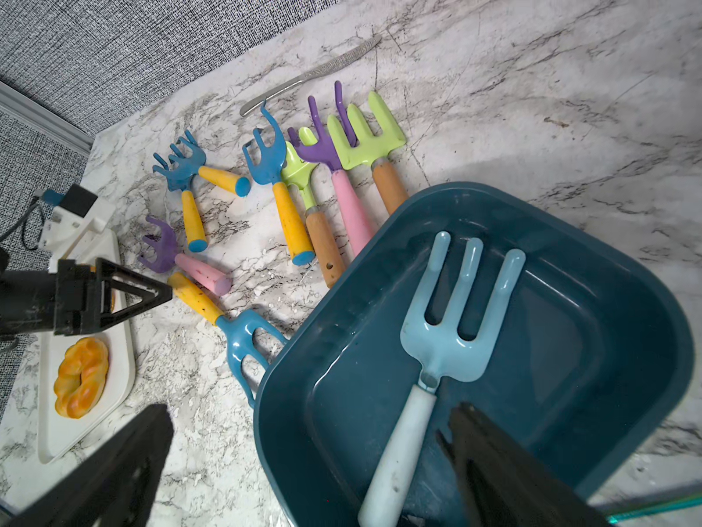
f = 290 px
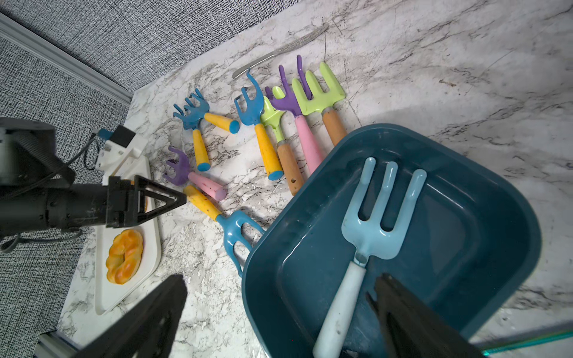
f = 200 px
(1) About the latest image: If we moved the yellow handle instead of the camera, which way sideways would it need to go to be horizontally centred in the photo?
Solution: right
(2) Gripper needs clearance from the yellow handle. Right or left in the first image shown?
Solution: right
